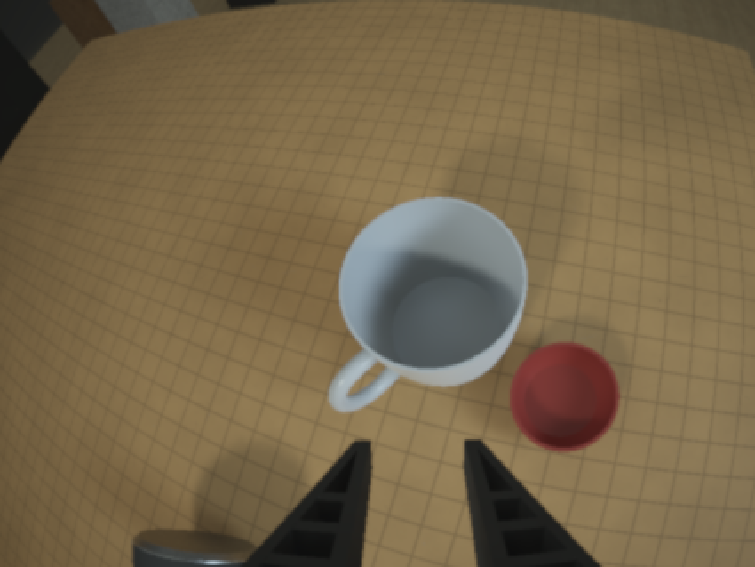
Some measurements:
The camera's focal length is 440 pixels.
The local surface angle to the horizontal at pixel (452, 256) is 82°.
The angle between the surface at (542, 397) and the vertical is 90°.
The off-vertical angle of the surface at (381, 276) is 6°.
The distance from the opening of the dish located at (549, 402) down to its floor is 0.7 inches.
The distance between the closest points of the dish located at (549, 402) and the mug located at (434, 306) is 0.5 inches.
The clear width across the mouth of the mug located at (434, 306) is 3.7 inches.
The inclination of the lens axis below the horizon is 63°.
